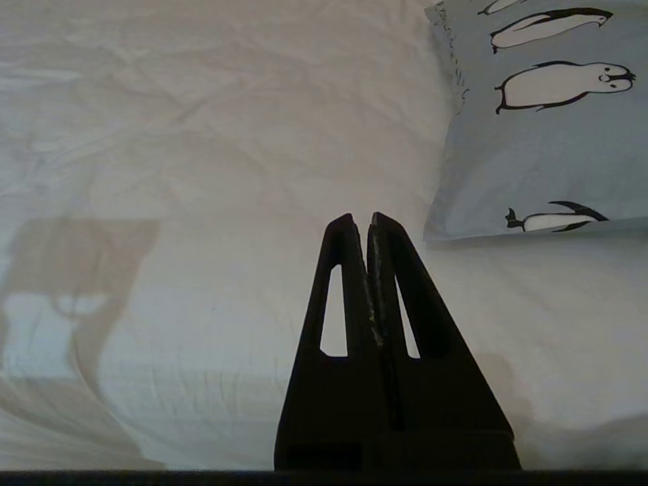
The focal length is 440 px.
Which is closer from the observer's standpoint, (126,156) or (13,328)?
(13,328)

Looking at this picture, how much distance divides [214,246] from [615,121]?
386 mm

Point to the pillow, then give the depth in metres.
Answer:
(583, 122), 0.376 metres

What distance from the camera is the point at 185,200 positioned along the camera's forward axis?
0.485 metres

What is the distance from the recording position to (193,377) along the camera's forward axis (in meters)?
0.382

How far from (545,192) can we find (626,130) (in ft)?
0.272

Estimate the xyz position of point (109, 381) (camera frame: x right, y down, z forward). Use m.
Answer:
(-0.190, 0.123, 0.389)

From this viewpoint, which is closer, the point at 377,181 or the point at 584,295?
the point at 584,295

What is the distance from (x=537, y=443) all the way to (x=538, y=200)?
0.207 m

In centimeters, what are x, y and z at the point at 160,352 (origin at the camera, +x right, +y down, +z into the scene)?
(-14.5, 9.6, 38.8)

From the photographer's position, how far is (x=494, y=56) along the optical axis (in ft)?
1.587

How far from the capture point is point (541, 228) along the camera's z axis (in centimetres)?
38.5

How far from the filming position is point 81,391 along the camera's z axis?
0.394 metres

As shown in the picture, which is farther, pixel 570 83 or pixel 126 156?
pixel 126 156

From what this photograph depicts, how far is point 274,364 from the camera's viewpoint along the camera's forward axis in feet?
1.225

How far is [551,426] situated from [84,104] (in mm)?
690

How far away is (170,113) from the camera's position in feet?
1.997

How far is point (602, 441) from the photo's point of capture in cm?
35.4
